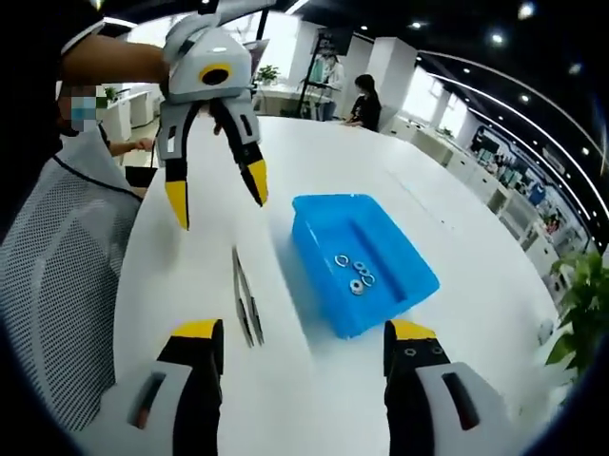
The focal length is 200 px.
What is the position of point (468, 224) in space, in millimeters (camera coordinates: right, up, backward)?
(464, 21, -439)

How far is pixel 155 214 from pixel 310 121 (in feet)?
2.557

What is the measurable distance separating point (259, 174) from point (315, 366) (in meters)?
0.197

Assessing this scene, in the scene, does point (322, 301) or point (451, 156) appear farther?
point (451, 156)

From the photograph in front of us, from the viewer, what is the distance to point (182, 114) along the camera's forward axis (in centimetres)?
14.1

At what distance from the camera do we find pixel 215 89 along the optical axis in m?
0.133

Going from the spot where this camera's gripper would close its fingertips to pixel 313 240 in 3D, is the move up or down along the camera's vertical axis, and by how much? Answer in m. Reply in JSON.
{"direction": "up", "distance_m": 0.053}

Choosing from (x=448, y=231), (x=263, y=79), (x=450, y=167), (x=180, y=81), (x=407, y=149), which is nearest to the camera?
(x=180, y=81)

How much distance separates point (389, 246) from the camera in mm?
247

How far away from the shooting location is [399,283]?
231 millimetres

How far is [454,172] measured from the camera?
1.971m

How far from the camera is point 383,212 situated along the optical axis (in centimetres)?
25.8

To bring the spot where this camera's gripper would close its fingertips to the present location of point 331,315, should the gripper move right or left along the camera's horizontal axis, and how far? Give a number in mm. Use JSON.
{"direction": "right", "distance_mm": 20}

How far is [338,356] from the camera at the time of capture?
163 mm

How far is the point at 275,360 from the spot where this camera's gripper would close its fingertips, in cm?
6.5

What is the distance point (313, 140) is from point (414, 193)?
34.0 centimetres

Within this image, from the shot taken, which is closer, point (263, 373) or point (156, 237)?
point (263, 373)

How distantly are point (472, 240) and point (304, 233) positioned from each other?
1.477ft

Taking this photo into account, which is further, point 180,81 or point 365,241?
point 365,241

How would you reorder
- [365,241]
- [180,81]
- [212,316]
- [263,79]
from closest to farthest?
[180,81] < [212,316] < [365,241] < [263,79]

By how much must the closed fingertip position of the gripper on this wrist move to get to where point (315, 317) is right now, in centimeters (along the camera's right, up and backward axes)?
(0.5, -2.5, -6.4)

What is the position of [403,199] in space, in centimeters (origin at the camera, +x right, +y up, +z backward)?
(22.7, 7.7, -42.6)

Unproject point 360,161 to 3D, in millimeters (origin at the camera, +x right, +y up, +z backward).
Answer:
(150, 197, -527)

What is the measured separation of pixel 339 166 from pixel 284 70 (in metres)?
3.589

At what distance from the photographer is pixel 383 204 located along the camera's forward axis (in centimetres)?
38.0

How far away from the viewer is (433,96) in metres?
3.472

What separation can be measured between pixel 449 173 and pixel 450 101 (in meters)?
5.148
